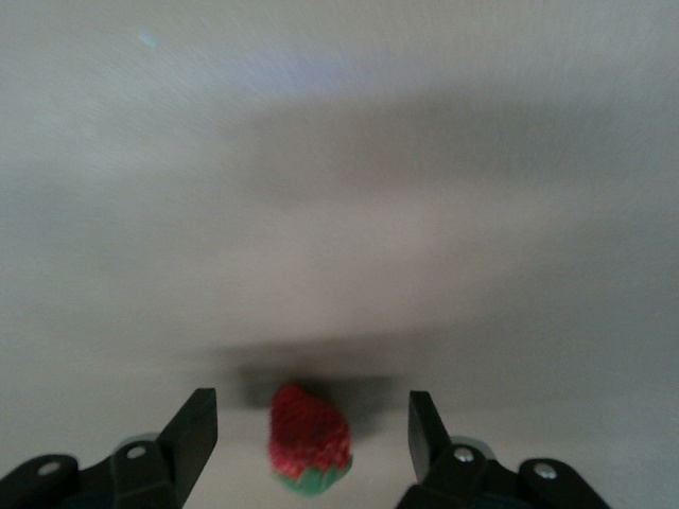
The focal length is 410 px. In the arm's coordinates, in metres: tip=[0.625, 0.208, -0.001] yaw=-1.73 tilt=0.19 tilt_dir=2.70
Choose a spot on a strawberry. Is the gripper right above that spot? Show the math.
Strawberry: pixel (310, 444)
Spot straight below the gripper: (315, 405)
Offset right in the image ~ 0.001 m
Offset up in the image ~ 0.001 m
Image right, in the arm's axes = (cos(yaw), sin(yaw)) = (cos(-1.73), sin(-1.73)) = (-0.159, -0.987)
Image up, in the arm's axes = (-sin(yaw), cos(yaw)) = (0.987, -0.159)
Move = offset right * image right + offset up * image up = 0.001 * (-0.159, -0.987) + 0.001 * (0.987, -0.159) = (0.001, -0.001) m
Target = tip + move = (0.625, 0.208) + (0.001, -0.001) = (0.626, 0.207) m
Length of the move = sqrt(0.001**2 + (-0.001)**2) = 0.001 m
Lined up (within 0.02 m)? 0.001 < 0.02, so yes
